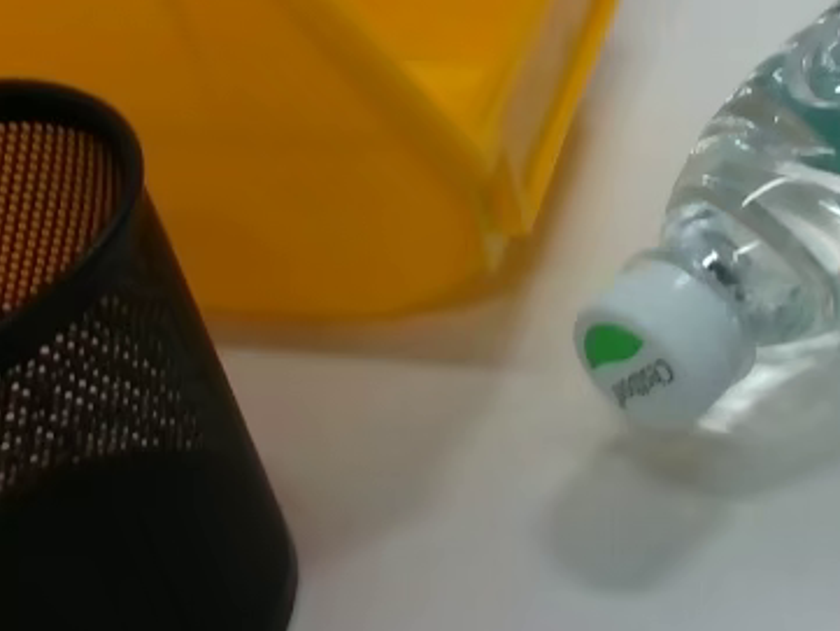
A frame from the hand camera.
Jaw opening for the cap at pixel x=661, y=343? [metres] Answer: around 0.031 m
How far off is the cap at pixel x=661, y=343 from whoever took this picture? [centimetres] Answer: around 27.5 cm
